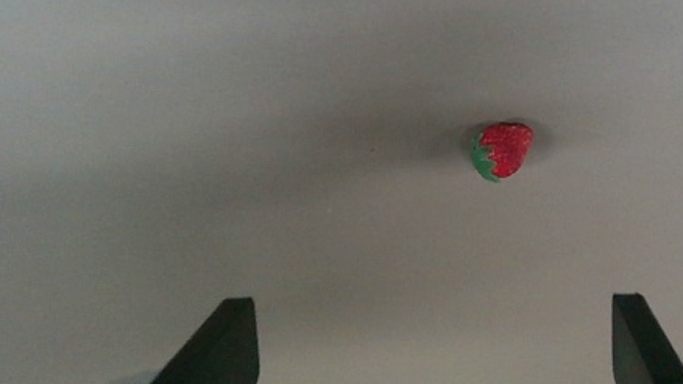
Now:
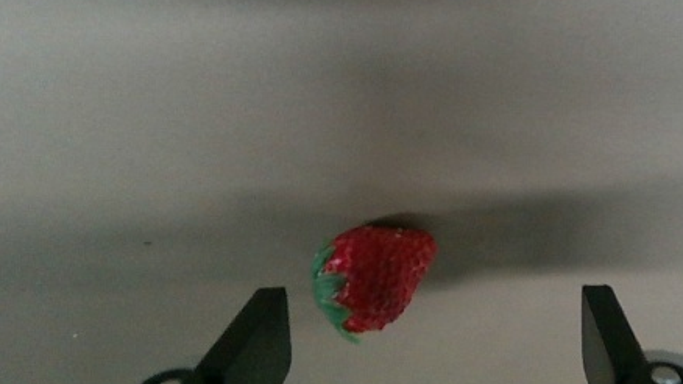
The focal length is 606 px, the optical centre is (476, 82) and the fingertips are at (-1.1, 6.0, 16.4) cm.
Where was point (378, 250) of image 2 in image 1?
[505, 134]
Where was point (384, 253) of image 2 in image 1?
[508, 135]
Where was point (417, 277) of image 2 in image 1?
[526, 147]
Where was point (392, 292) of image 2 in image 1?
[514, 155]
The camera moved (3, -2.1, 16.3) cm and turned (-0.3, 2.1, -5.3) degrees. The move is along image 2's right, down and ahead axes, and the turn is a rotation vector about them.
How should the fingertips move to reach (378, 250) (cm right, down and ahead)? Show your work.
In image 1: (505, 134)
Lens distortion: small
With the camera's turn undone = (505, 134) rotated by (0.3, -2.1, 5.3) degrees = (478, 132)
Shift in y = 132 - 250 = -118 px
Pixels from centre = 132 - 82 = 50 px
Depth = (focal length * move down - pixels from centre * move ahead) / shift = (606 * (-2.1) - 50 * 16.3) / (-118) = (-1272.6 - 815) / (-118) = -2087.6 / (-118) = 17.7 cm
Right of the camera = (x - centre x) * depth / focal length = (378 - 476) * 17.7 / 606 = -2.9 cm
Down from the camera = (y - centre y) * depth / focal length = (250 - 82) * 17.7 / 606 = 4.9 cm
Offset = (right, down, depth) - fingertips = (-2.9, 4.9, 17.7) - (-1.1, 6.0, 16.4) = (-1.8, -1.1, 1.3) cm
Is that point where the fingertips would close? maybe
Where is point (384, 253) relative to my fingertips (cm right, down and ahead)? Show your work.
In image 1: (508, 135)
Lens distortion: small
With the camera's turn undone = (508, 135) rotated by (0.3, -2.1, 5.3) degrees = (481, 133)
Shift in y = 133 - 253 = -120 px
Pixels from centre = 133 - 82 = 51 px
Depth = (focal length * move down - pixels from centre * move ahead) / shift = (606 * (-2.1) - 51 * 16.3) / (-120) = (-1272.6 - 831.3) / (-120) = -2103.9 / (-120) = 17.5 cm
Right of the camera = (x - centre x) * depth / focal length = (384 - 476) * 17.5 / 606 = -2.7 cm
Down from the camera = (y - centre y) * depth / focal length = (253 - 82) * 17.5 / 606 = 4.9 cm
Offset = (right, down, depth) - fingertips = (-2.7, 4.9, 17.5) - (-1.1, 6.0, 16.4) = (-1.6, -1.1, 1.1) cm
Is that point where the fingertips would close? maybe
